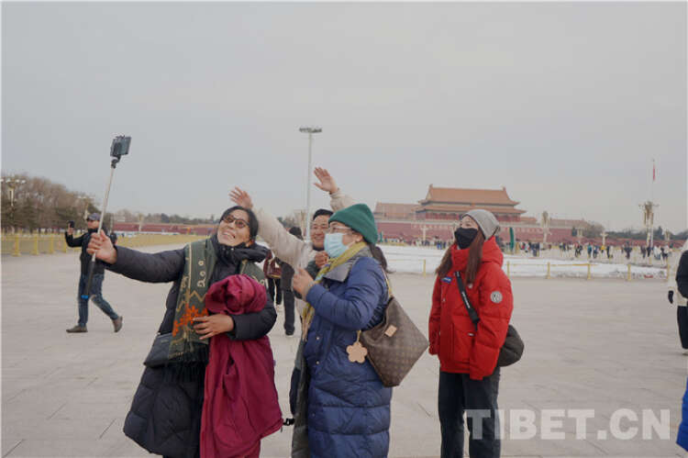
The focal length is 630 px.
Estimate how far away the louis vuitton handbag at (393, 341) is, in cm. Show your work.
Endpoints: (391, 296), (388, 387)
Physical size ≈ 42.1 cm
Size in the image = √((391 − 388)² + (387 − 296)²) = 91 px
Depth = focal length × physical size ÷ size in the image = 630 × 42.1 ÷ 91 = 291.5 cm
